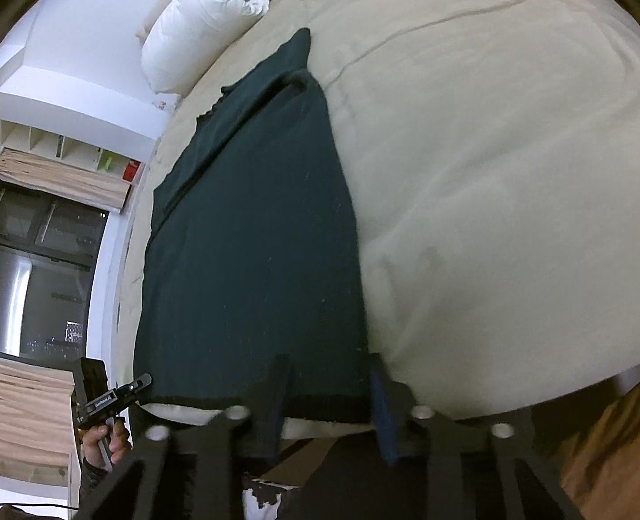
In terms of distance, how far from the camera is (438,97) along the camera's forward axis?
0.472 feet

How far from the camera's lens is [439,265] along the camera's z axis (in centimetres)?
12.1

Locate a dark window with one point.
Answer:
[28, 272]

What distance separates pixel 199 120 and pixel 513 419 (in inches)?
25.92

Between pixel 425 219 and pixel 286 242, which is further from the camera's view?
pixel 286 242

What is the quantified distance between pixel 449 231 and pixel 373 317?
0.058m

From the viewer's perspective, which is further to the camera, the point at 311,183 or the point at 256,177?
the point at 256,177

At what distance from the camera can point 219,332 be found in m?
0.229

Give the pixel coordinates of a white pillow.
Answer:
[192,32]

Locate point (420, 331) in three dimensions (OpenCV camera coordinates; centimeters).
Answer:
(4.6, 3.2, 11.8)

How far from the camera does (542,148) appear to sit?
0.095 m

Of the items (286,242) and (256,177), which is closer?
(286,242)

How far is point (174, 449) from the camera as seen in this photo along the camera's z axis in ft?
0.196

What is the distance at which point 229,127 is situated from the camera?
33.4 cm

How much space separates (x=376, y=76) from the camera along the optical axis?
0.620 feet

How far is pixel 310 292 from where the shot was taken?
168mm

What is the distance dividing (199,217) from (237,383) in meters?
0.221

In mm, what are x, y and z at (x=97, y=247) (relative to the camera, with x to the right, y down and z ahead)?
(-2088, -196, 1961)

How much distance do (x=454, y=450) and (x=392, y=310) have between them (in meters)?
0.079
